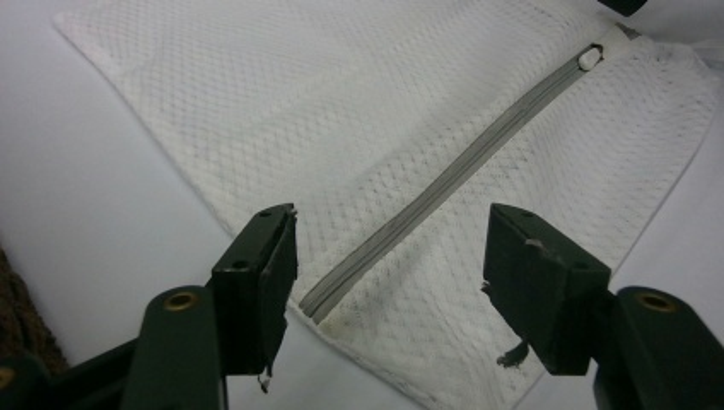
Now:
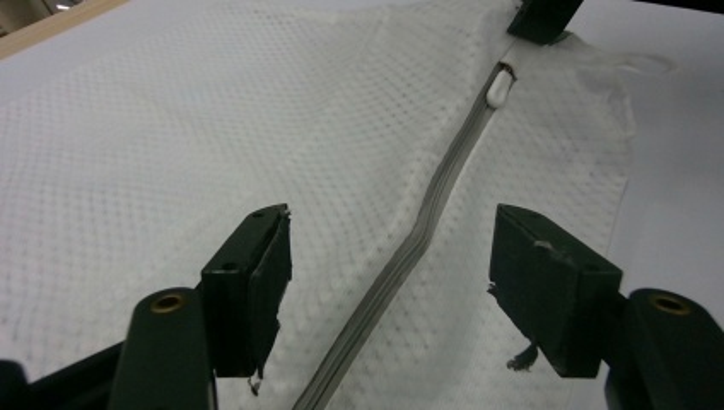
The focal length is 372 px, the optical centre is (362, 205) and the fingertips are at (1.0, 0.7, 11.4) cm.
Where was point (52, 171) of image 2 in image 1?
[194, 31]
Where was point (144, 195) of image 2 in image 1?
[270, 57]
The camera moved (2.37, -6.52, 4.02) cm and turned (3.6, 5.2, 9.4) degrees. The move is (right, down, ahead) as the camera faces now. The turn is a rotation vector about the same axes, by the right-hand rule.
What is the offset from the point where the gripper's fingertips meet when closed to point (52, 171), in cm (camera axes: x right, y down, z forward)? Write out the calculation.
Match in image 1: (194, 31)
Lens distortion: small
Corrected for the turn = (194, 31) rotated by (-3.6, -5.2, -9.4) degrees = (131, 84)
Parallax in y = 84 - 171 = -87 px
Pixels from centre = 84 - 205 = -121 px
Depth = (focal length * move down - pixels from centre * move ahead) / parallax = (372 * (-6.52) - (-121) * 4.02) / (-87) = (-2425.44 - (-486.42)) / (-87) = -1939.02 / (-87) = 22.3 cm
Right of the camera: about -18.8 cm
Down from the camera: about -2.1 cm
From the fingertips = (right, down, depth) - fingertips = (-18.8, -2.1, 22.3) - (1.0, 0.7, 11.4) = (-19.8, -2.8, 10.9) cm
Between the fingers? no
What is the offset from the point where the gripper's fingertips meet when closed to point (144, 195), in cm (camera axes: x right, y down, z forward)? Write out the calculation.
Match in image 1: (270, 57)
Lens distortion: small
Corrected for the turn = (270, 57) rotated by (-3.6, -5.2, -9.4) degrees = (214, 99)
Parallax in y = 99 - 195 = -96 px
Pixels from centre = 99 - 205 = -106 px
Depth = (focal length * move down - pixels from centre * move ahead) / parallax = (372 * (-6.52) - (-106) * 4.02) / (-96) = (-2425.44 - (-426.12)) / (-96) = -1999.32 / (-96) = 20.8 cm
Right of the camera = (x - centre x) * depth / focal length = (144 - 362) * 20.8 / 372 = -12.2 cm
Down from the camera = (y - centre y) * depth / focal length = (195 - 205) * 20.8 / 372 = -0.6 cm
From the fingertips = (right, down, depth) - fingertips = (-12.2, -0.6, 20.8) - (1.0, 0.7, 11.4) = (-13.2, -1.3, 9.4) cm
Between the fingers? no
